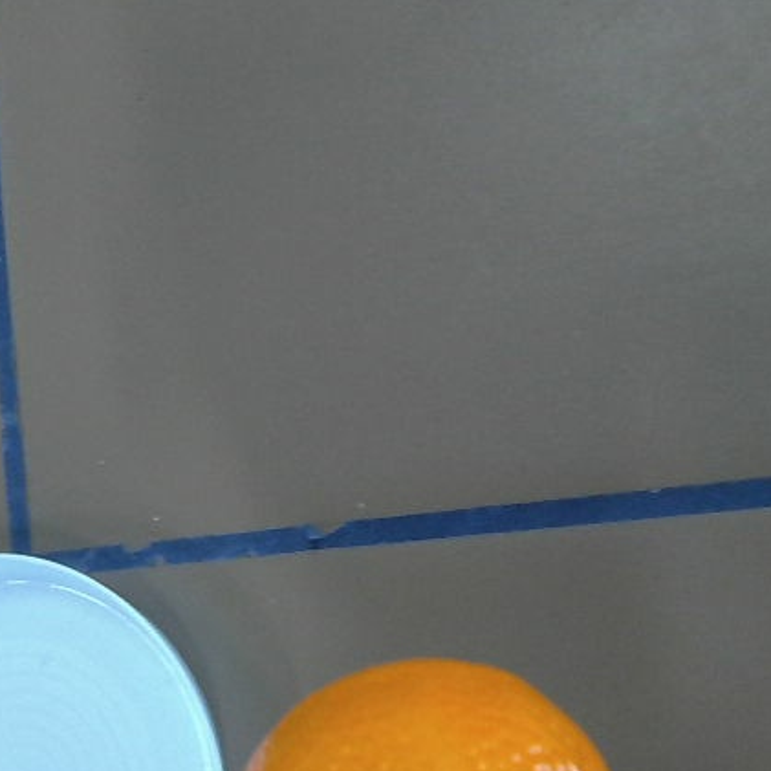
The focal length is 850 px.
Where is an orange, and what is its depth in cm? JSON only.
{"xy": [423, 748], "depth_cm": 13.4}
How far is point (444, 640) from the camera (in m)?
0.304
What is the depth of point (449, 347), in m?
0.311
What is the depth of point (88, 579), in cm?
32.0
